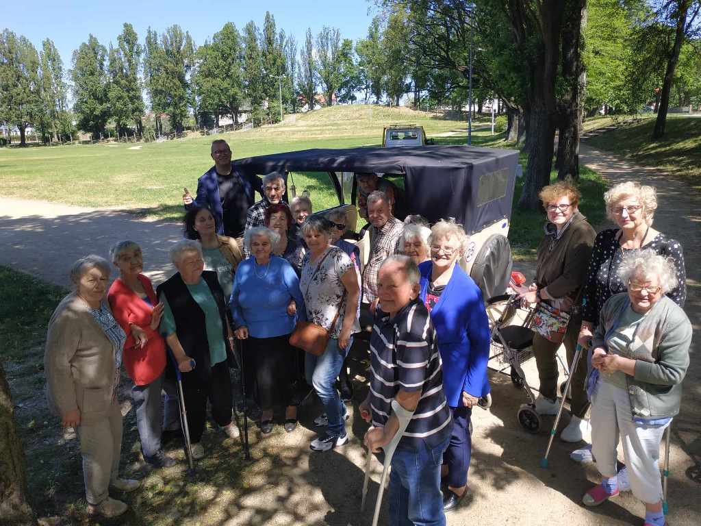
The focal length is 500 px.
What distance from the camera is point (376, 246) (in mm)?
4688

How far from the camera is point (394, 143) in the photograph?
21.5 meters

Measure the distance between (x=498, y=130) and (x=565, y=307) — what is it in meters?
49.8

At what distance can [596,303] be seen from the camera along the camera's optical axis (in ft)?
11.4

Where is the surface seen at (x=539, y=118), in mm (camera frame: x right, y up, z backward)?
(4720, 3606, -12617)

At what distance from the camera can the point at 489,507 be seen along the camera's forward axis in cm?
345

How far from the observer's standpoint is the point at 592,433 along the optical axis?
3.22 metres

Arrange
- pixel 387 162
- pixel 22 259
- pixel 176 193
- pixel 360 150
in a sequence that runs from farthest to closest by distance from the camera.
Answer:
pixel 176 193, pixel 22 259, pixel 360 150, pixel 387 162

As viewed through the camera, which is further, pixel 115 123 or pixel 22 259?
pixel 115 123

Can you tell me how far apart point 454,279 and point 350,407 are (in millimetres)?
2287

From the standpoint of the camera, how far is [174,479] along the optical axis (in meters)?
3.84

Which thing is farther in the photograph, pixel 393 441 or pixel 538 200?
pixel 538 200

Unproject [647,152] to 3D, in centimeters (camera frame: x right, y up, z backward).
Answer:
(1496, 557, -2542)

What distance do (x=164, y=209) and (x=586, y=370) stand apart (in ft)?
48.1

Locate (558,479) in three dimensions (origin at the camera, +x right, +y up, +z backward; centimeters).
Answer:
(151, -157, -365)

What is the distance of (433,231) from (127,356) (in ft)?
7.58

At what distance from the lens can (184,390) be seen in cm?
399

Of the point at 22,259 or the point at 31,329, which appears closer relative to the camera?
the point at 31,329

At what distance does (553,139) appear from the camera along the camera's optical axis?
12844mm

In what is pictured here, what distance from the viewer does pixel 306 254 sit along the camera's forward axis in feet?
13.9

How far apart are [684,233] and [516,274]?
8.34 m

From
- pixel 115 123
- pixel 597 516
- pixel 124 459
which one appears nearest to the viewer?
pixel 597 516

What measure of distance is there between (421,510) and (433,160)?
380 centimetres
